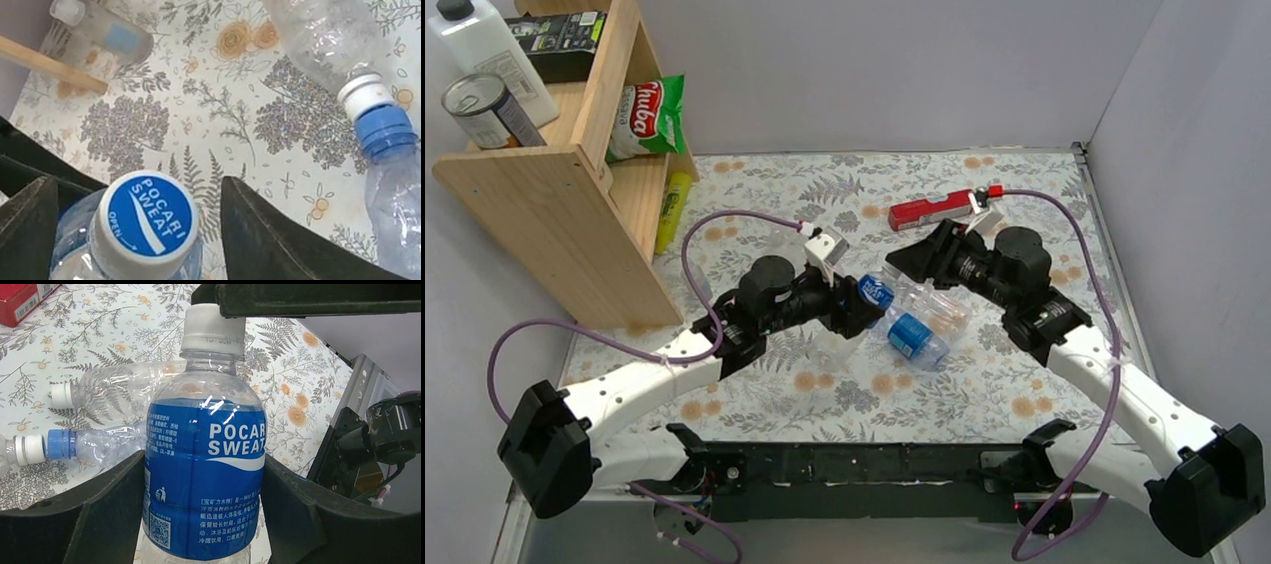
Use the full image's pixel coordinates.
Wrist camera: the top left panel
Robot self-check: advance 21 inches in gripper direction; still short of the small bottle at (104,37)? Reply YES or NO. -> NO
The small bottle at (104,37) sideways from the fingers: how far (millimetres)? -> Roughly 41 millimetres to the left.
